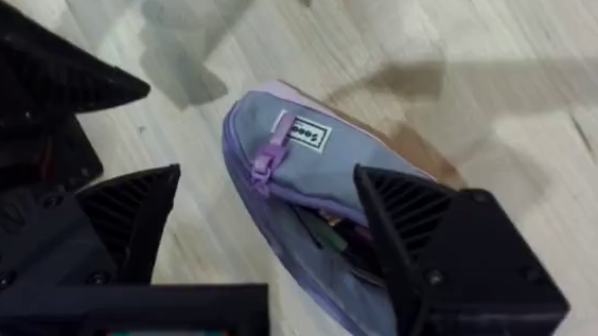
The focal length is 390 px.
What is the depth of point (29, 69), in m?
0.21
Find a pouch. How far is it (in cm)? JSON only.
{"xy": [312, 176], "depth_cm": 25.1}
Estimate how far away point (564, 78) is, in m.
0.26
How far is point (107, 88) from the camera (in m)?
0.23
